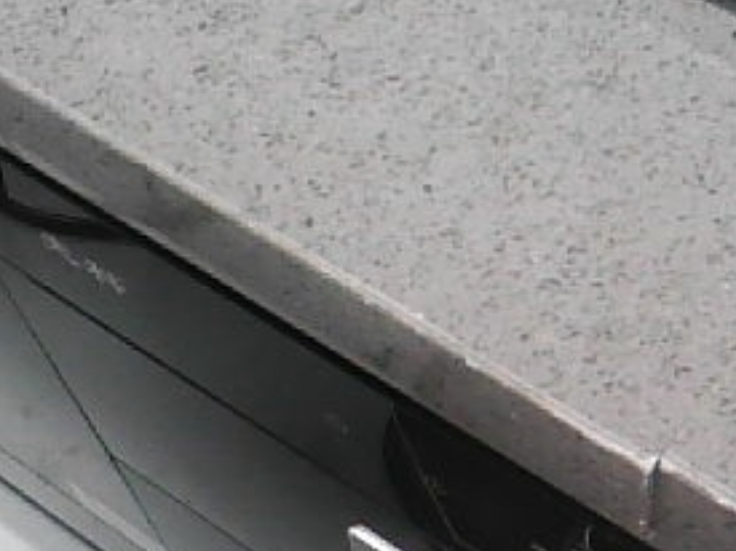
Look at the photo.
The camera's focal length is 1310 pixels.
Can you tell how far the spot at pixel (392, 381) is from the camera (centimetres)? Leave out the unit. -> 38.4
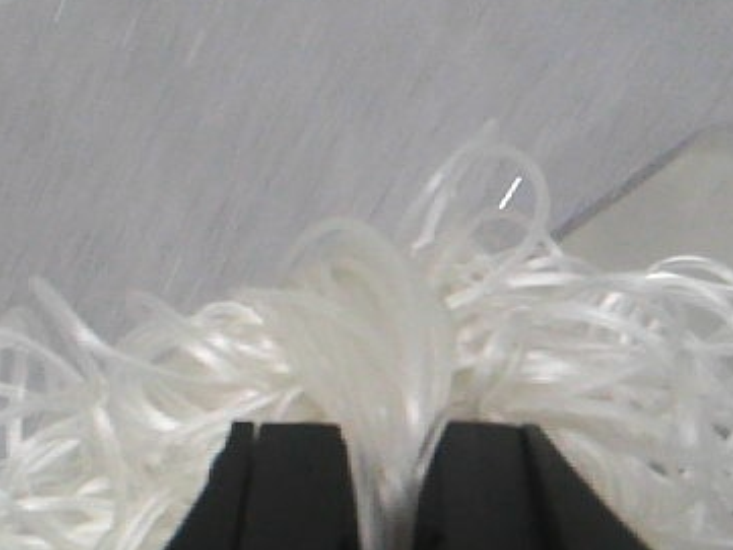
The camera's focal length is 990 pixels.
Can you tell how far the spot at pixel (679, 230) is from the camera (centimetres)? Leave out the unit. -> 32.7
